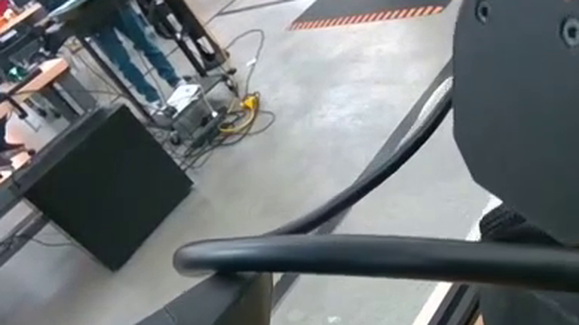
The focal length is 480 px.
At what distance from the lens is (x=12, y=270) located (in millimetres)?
2963

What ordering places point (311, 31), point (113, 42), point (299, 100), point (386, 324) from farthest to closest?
point (311, 31) > point (113, 42) > point (299, 100) > point (386, 324)

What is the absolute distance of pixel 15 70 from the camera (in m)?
2.52

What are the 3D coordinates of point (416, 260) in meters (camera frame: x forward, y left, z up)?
(0.074, -0.020, -0.016)

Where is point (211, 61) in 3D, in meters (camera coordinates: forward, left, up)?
(3.486, 0.539, 0.708)

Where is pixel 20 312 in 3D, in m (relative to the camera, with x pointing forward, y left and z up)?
(2.524, 1.363, -0.766)

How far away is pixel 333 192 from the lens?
194.7 centimetres

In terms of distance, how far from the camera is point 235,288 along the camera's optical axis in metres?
0.08

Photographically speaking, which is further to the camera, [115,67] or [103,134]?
[115,67]

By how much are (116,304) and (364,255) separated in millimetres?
2285

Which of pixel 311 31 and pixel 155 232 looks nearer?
pixel 155 232

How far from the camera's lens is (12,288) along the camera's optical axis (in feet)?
9.11

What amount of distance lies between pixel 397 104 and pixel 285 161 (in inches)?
23.09

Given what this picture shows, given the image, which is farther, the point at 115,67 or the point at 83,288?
the point at 115,67

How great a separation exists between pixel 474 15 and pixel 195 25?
11.033ft

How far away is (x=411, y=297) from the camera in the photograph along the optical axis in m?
1.36

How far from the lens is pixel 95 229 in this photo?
2.27 metres

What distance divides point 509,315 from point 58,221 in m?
2.34

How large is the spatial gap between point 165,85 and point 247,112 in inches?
33.31

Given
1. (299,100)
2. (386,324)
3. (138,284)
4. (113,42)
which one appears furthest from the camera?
(113,42)

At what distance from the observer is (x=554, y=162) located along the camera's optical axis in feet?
0.32

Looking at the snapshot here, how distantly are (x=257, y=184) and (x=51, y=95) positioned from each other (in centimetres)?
124.2

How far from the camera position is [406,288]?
4.595 ft
